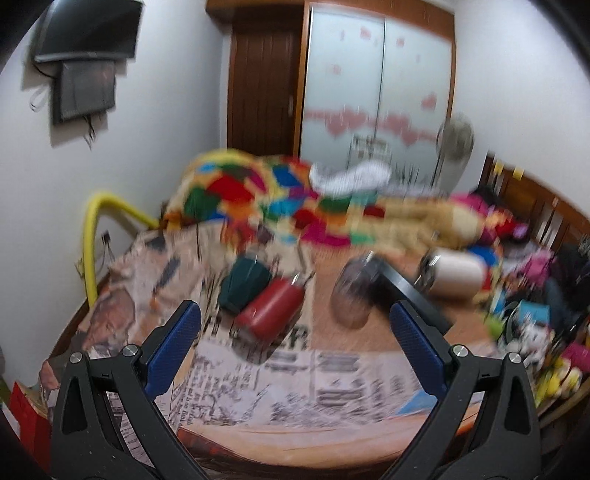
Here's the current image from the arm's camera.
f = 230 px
The estimated depth of the spot at x=399, y=150 from the camera is 6.5ft.
Of the spot at x=441, y=71 and the spot at x=347, y=212, the more distant from the viewpoint is the spot at x=441, y=71.
Along the camera's viewing axis, the spot at x=299, y=265 is 1.9ft out.
In this photo, of the spot at x=469, y=242 and the spot at x=211, y=111, the more distant one is the spot at x=211, y=111.
Between the spot at x=299, y=265 and the spot at x=383, y=107, the distance is 6.4ft.
The spot at x=383, y=107 appears at a camera distance of 5.8ft.
The estimated distance from the spot at x=211, y=111 to the spot at x=399, y=150 is 6.9ft.
